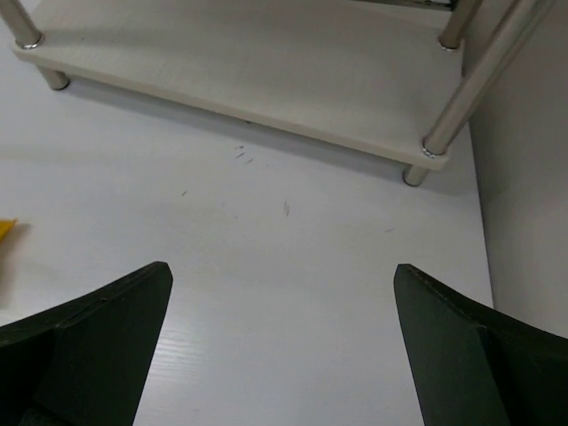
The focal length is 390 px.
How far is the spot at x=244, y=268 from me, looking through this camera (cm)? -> 42.4 centimeters.
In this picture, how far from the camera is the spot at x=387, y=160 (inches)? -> 19.2 inches.
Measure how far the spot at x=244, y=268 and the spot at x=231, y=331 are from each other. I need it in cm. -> 6.7 centimeters.
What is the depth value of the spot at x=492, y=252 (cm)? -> 47.2 centimeters.
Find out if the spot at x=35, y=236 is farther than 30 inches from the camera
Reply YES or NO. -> NO.
